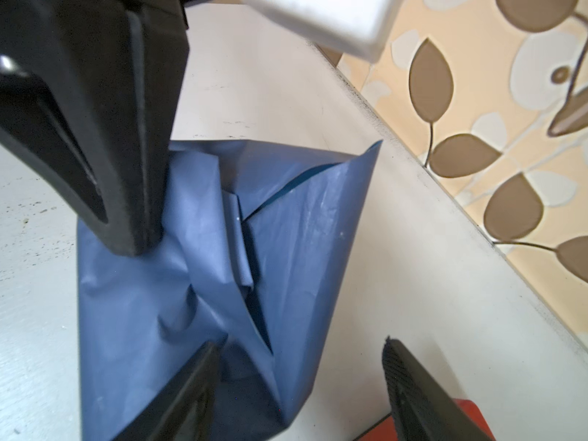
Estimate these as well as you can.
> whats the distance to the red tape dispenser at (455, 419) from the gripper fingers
0.052 m.
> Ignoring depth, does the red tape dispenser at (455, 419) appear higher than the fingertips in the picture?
No.
